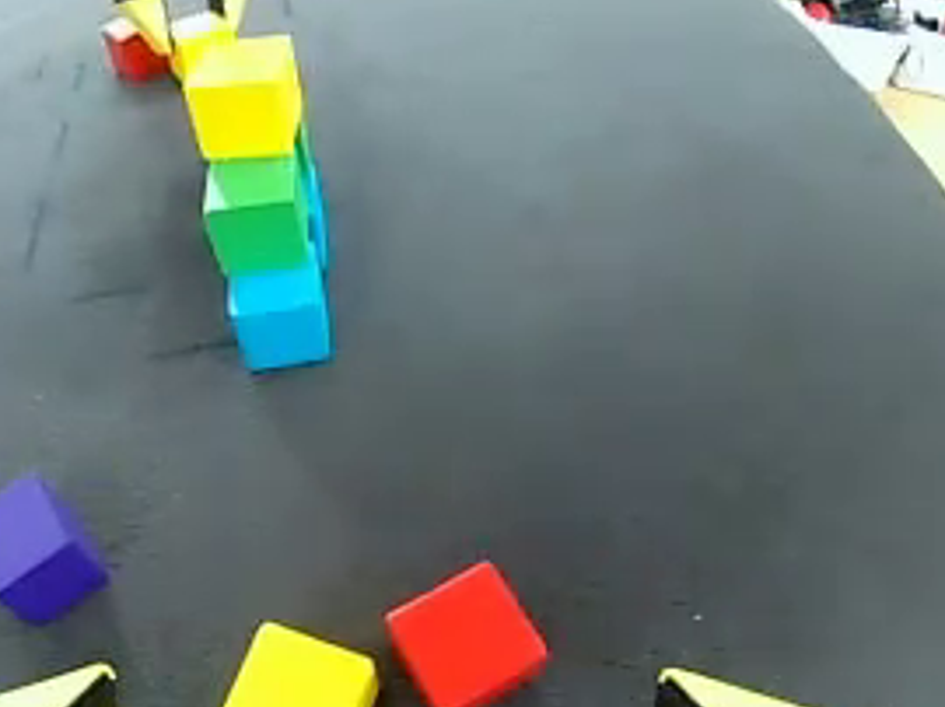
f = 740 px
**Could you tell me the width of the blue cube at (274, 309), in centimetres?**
3.0 centimetres

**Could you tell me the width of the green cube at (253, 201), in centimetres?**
3.2 centimetres

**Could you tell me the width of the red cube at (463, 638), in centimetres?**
3.2 centimetres

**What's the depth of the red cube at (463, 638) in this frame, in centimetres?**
17.8 centimetres

